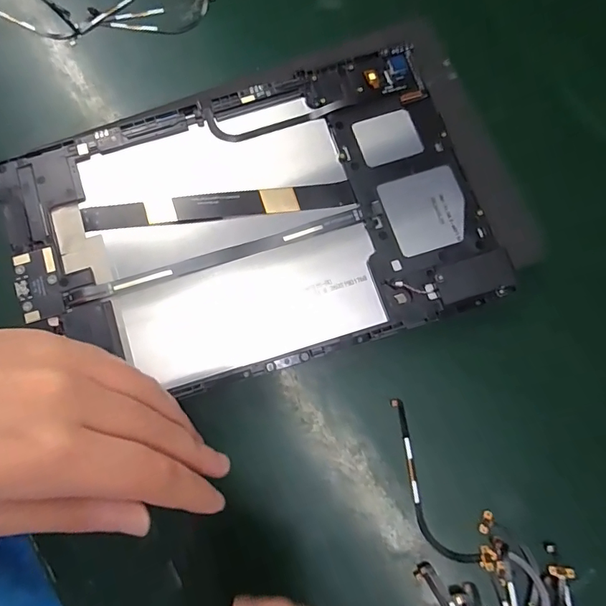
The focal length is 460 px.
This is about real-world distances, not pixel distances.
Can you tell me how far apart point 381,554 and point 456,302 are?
131 millimetres

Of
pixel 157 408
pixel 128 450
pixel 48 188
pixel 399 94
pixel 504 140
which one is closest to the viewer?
pixel 128 450

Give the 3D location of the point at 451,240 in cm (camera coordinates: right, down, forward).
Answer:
(7.3, -3.3, 25.5)

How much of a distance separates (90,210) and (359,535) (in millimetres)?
218

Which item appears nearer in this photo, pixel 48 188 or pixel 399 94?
pixel 48 188

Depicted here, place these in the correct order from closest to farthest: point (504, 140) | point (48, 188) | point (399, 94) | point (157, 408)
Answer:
point (157, 408) < point (48, 188) < point (399, 94) < point (504, 140)

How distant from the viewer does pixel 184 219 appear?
0.236m

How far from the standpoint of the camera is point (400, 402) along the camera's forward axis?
10.31 inches

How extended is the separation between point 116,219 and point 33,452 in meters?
0.139

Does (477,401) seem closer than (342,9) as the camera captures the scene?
Yes

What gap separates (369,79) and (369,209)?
7.5 centimetres

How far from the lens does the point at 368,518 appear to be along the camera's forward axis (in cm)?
25.1

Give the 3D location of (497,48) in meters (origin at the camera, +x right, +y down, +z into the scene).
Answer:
(0.121, -0.165, 0.316)

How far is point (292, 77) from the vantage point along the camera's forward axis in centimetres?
25.8

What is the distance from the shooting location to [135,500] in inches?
6.19

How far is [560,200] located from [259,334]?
0.193 m

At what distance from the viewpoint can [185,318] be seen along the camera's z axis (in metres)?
0.231

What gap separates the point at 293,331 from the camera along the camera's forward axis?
23.5cm

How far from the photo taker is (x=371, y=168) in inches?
10.08

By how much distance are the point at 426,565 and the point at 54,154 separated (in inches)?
11.29

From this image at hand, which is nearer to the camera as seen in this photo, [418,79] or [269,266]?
[269,266]

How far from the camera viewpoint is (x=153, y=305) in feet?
0.750

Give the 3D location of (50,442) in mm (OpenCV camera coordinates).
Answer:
(-78, 43, 134)
